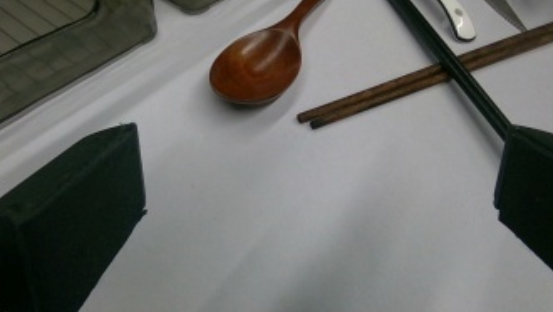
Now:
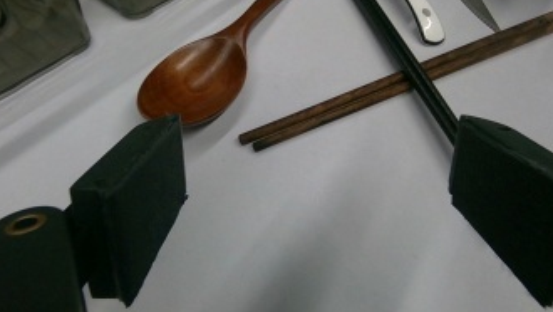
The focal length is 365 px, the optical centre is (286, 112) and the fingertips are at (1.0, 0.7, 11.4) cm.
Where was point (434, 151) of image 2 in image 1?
[475, 135]
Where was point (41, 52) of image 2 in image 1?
[116, 40]
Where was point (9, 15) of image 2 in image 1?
[101, 3]
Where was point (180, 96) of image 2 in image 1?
[242, 79]
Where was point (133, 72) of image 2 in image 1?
[197, 59]
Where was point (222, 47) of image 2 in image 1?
[278, 38]
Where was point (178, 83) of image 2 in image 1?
[239, 68]
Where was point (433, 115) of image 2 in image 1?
[475, 104]
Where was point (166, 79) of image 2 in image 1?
[229, 64]
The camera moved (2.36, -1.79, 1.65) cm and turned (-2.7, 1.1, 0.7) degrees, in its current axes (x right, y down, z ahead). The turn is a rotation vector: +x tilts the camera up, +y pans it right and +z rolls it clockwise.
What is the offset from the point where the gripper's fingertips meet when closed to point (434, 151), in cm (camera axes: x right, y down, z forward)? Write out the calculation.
Same point in image 1: (475, 135)
Lens distortion: small
Without the rotation = (475, 135) rotated by (2.7, -1.1, -0.7) degrees = (466, 115)
Shift in y = 115 - 151 = -36 px
Pixels from centre = 115 - 112 = 3 px
Depth = (focal length · move down - pixels from centre · move ahead) / shift = (365 · (-1.79) - 3 · 1.65) / (-36) = (-653.35 - 4.95) / (-36) = -658.3 / (-36) = 18.3 cm
Right of the camera = (x - centre x) · depth / focal length = (434 - 286) · 18.3 / 365 = 7.4 cm
Down from the camera = (y - centre y) · depth / focal length = (151 - 112) · 18.3 / 365 = 2.0 cm
From the fingertips = (right, down, depth) - fingertips = (7.4, 2.0, 18.3) - (1.0, 0.7, 11.4) = (6.4, 1.3, 6.9) cm
Between the fingers? no
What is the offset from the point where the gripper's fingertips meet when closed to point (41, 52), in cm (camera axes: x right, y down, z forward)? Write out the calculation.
Same point in image 1: (116, 40)
Lens distortion: small
Without the rotation = (116, 40) rotated by (2.7, -1.1, -0.7) degrees = (105, 23)
Shift in x = 105 - 41 = 64 px
Pixels from centre = 105 - 286 = -181 px
Depth = (focal length · move right - pixels from centre · move ahead) / shift = (365 · 2.36 - (-181) · 1.65) / 64 = (861.4 - (-298.65)) / 64 = 1160.05 / 64 = 18.1 cm
Right of the camera ≈ -12.3 cm
Down from the camera ≈ -3.0 cm
From the fingertips = (right, down, depth) - fingertips = (-12.3, -3.0, 18.1) - (1.0, 0.7, 11.4) = (-13.3, -3.7, 6.7) cm
Between the fingers? no
